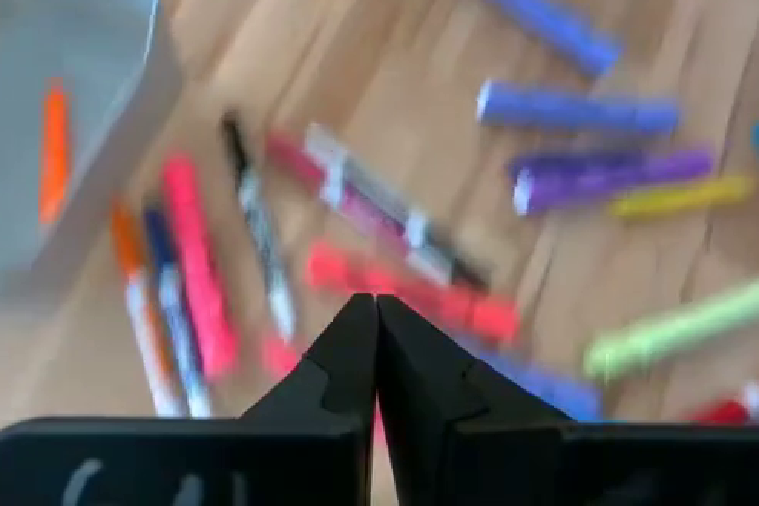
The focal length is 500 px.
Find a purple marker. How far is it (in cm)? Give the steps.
Location: (545, 190)
Endpoints: (514, 194), (712, 169)
Span in the image = √((712 - 514)² + (194 - 169)²) = 200 px
True span ≈ 12.3 cm
Depth = focal length · true span / span in the image = 500 · 12.3 / 200 = 30.8 cm
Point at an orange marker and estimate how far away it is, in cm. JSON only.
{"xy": [54, 170], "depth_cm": 28.4}
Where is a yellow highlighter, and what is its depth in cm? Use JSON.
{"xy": [655, 201], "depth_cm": 29.1}
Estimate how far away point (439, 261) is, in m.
0.281
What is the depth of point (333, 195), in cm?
29.1
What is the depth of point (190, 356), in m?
0.262
